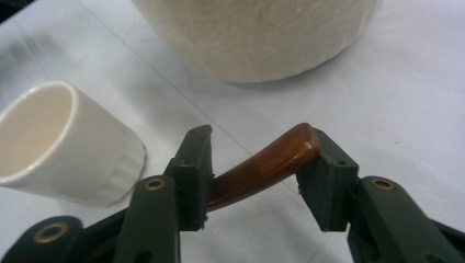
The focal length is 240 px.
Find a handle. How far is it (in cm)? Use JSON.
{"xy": [269, 161], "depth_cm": 8.6}
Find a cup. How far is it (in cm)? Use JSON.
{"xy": [60, 143], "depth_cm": 11.6}
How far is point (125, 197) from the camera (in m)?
0.171
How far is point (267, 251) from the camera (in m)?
0.129
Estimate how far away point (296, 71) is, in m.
0.156
